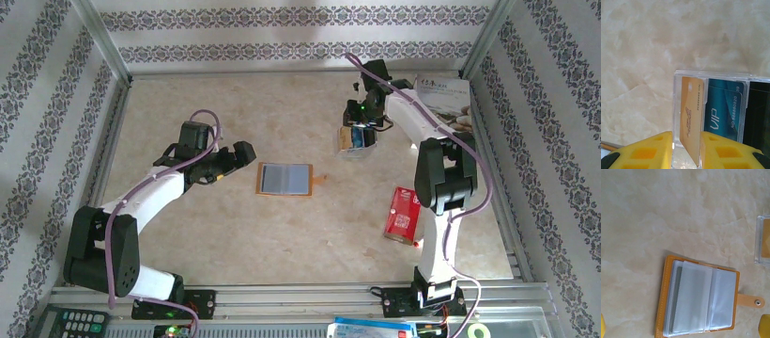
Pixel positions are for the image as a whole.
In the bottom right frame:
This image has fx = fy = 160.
The approach-axis offset between the TCP and the sleeves near (700, 299) is 11.0 centimeters.
The off-center distance of the sleeves near (700, 299) from the gripper centerline is 2.8 centimeters to the right.
